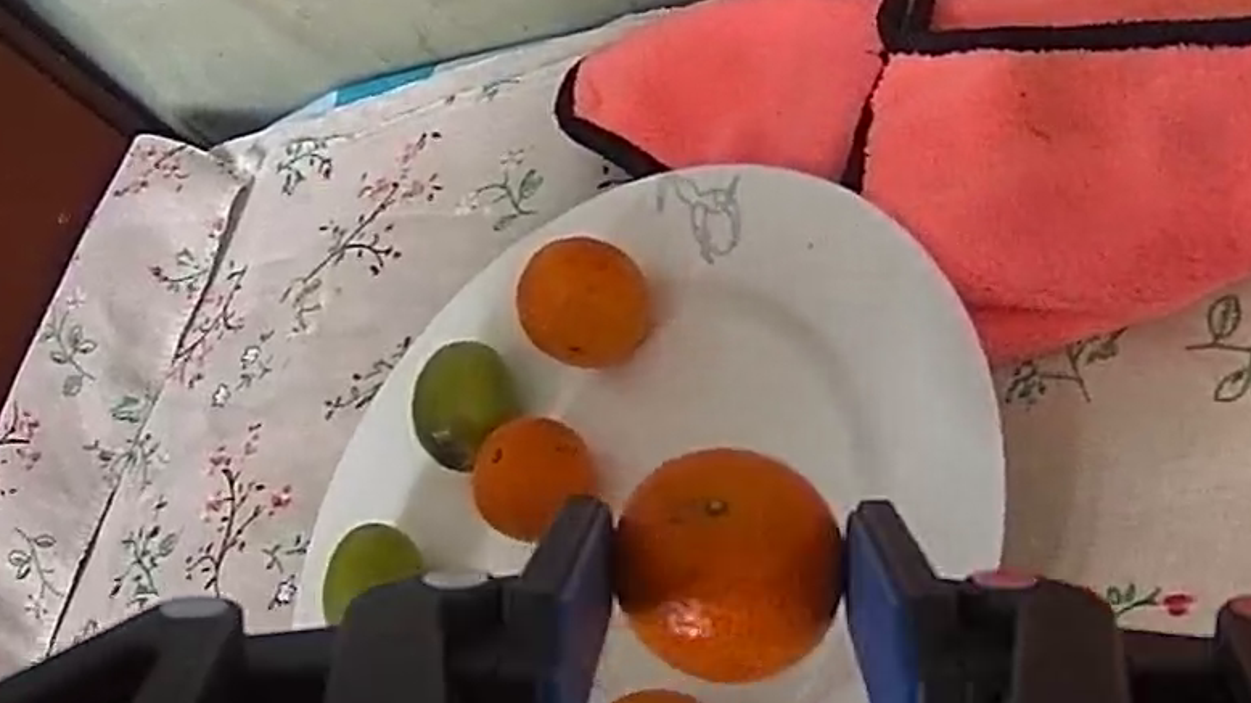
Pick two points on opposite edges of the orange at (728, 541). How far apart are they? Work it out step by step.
Real size ≈ 2.7 cm
Opposite edges: (728, 449), (728, 681)
Size in the image = 681 − 449 = 232 px
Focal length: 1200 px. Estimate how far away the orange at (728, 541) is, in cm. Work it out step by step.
Distance = focal length × real size ÷ size in the image = 1200 × 2.7 ÷ 232 = 14.0 cm
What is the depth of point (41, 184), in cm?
47.9
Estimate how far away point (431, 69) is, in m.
0.450
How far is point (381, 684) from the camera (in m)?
0.077
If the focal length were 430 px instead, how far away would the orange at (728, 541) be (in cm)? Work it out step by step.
Distance = focal length × real size ÷ size in the image = 430 × 2.7 ÷ 232 = 5.0 cm
